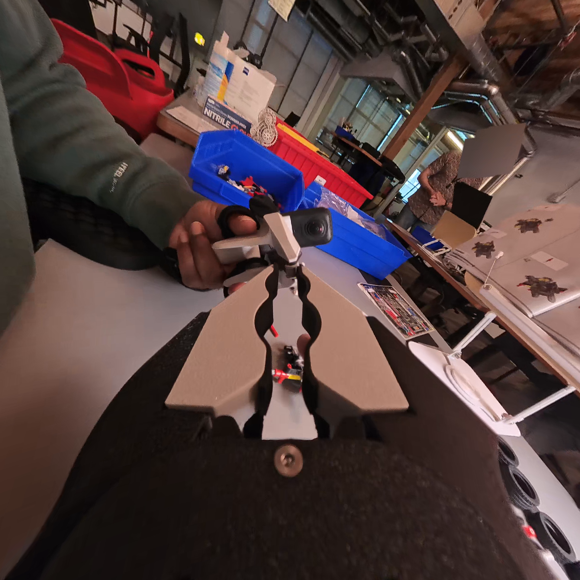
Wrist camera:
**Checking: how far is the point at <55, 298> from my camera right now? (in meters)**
about 0.199 m

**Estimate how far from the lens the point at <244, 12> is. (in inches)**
about 191.9 in

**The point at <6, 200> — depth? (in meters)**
about 0.163 m

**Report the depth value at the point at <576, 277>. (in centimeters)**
about 36.8 cm

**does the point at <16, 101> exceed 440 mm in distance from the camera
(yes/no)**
no

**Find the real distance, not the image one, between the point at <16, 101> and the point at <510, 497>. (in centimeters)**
about 69.6 cm

